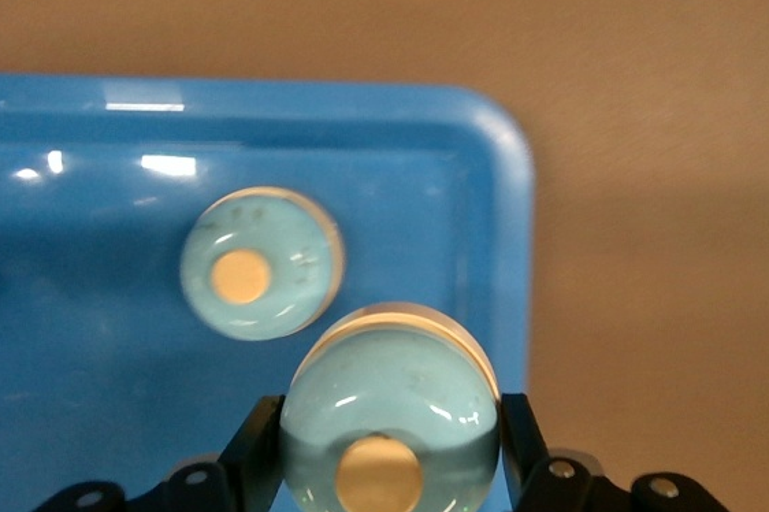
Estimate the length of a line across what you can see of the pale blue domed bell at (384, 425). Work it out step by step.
Real size ~ 5.4 cm
Endpoints: (281, 425), (497, 425)
Size in pixels = 497 - 281 = 216 px
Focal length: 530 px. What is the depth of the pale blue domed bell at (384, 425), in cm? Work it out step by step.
Distance from the camera = focal length * real size / size in pixels = 530 * 5.4 / 216 = 13.2 cm
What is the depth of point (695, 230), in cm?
24.3
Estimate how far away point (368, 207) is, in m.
0.234
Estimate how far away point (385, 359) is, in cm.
13.0
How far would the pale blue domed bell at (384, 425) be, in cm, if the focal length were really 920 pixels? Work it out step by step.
Distance from the camera = focal length * real size / size in pixels = 920 * 5.4 / 216 = 23.0 cm
